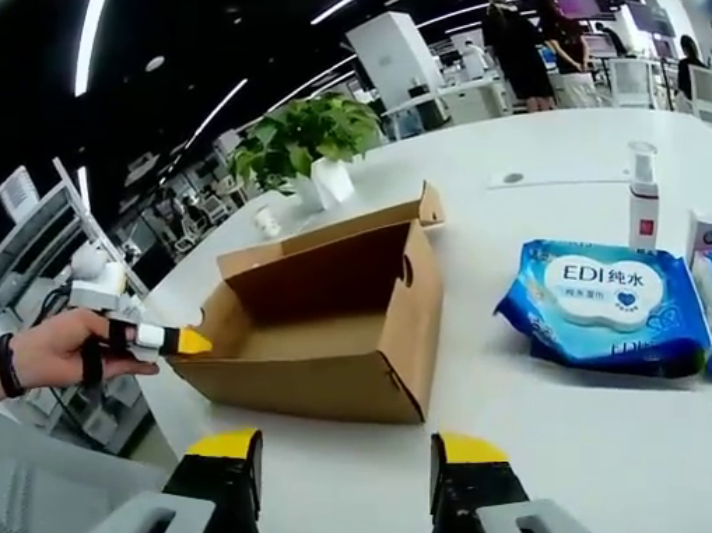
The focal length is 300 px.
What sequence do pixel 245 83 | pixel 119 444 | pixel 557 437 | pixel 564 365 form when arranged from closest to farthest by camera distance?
1. pixel 557 437
2. pixel 564 365
3. pixel 119 444
4. pixel 245 83

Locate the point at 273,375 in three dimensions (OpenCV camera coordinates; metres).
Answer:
(-0.062, 0.082, 0.206)

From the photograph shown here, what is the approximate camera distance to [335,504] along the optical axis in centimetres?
16.5

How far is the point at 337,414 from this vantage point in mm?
222

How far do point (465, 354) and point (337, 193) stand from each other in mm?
592

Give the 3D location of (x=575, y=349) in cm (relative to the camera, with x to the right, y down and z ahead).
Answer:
(15.0, 5.1, 15.5)

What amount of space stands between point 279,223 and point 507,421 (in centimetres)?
85.1

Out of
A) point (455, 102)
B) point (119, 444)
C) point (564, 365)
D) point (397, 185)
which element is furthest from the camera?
point (455, 102)

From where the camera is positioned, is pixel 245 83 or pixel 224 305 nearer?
pixel 224 305

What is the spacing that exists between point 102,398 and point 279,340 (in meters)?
2.318

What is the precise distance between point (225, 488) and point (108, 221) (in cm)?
603.8

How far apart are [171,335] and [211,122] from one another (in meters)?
6.089

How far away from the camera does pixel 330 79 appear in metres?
5.232

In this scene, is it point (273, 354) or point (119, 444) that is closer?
point (273, 354)

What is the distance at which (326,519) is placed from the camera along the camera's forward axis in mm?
155

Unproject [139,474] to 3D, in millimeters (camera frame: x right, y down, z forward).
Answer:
(-223, 207, 183)

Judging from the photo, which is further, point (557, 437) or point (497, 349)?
point (497, 349)

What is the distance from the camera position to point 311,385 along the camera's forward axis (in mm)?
198

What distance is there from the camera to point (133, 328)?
0.241m

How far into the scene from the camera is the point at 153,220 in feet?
15.242

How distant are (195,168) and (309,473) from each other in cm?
622.9

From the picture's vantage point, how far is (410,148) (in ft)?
3.083

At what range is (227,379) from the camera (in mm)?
247
